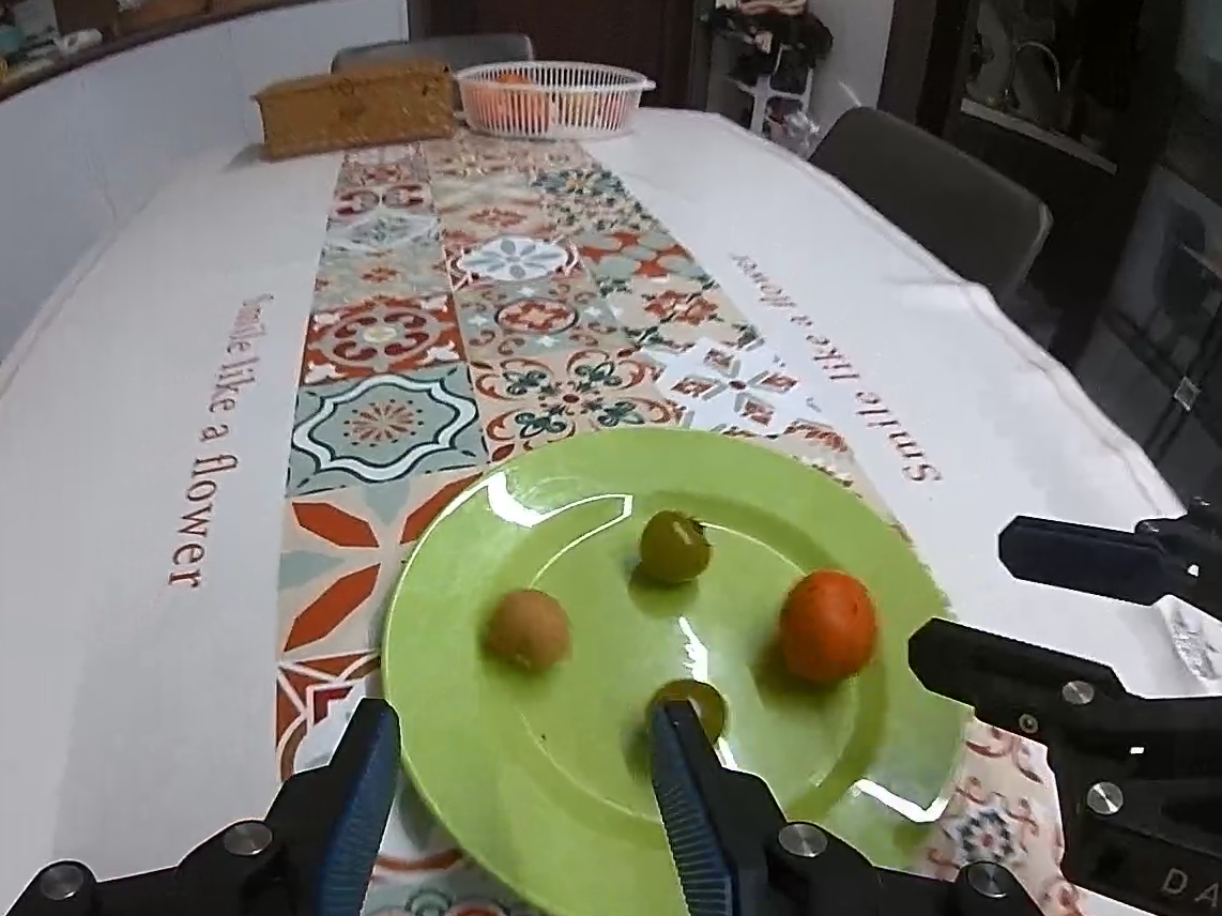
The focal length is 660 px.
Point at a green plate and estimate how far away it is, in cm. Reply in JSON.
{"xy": [563, 817], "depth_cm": 19.1}
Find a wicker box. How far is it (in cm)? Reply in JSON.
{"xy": [354, 106], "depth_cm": 67.3}
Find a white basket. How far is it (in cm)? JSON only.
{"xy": [554, 97], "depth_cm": 66.9}
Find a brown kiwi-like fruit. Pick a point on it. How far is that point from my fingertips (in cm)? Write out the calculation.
Where the fingertips would meet: at (523, 719), depth ~ 13.1 cm
Brown kiwi-like fruit: at (525, 628), depth ~ 21.9 cm
Ahead = object depth - fingertip depth = 21.9 - 13.1 = 8.8 cm
Right of the fingertips ~ 0.1 cm
Down from the fingertips ~ -0.8 cm
Distance = sqrt(ahead**2 + right**2 + down**2) = sqrt(8.8**2 + 0.1**2 + (-0.8)**2) = 8.8 cm
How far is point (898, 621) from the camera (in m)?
0.23
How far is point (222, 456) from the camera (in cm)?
31.9
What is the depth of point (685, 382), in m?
0.36
